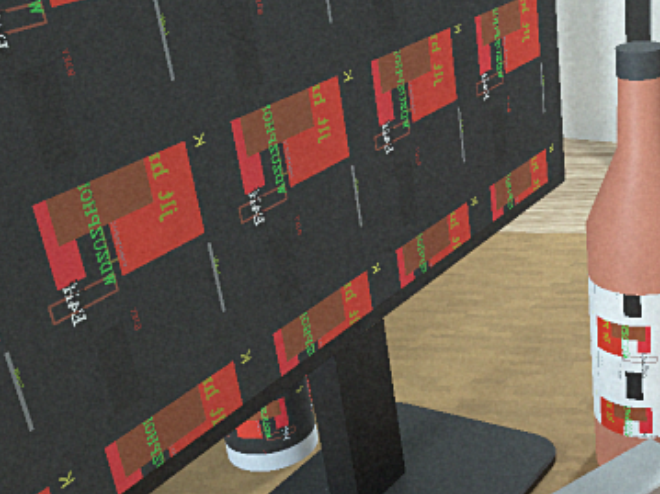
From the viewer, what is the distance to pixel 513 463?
760mm

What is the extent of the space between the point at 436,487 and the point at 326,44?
31.7 cm

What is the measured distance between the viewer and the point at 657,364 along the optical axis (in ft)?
2.25

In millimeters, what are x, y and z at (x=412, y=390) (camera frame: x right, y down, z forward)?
(68, 120, 899)

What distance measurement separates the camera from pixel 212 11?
557 millimetres

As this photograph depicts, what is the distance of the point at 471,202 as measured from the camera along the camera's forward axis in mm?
779

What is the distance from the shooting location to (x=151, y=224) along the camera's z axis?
543 mm

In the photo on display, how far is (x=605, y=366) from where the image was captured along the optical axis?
0.71m

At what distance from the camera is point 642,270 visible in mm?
663

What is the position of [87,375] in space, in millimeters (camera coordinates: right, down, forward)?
(-111, 60, 523)

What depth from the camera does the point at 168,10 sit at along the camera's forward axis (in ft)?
1.76

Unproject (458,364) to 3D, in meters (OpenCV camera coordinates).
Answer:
(0.111, 0.102, 0.927)

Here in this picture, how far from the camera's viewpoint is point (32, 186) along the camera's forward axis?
488 mm
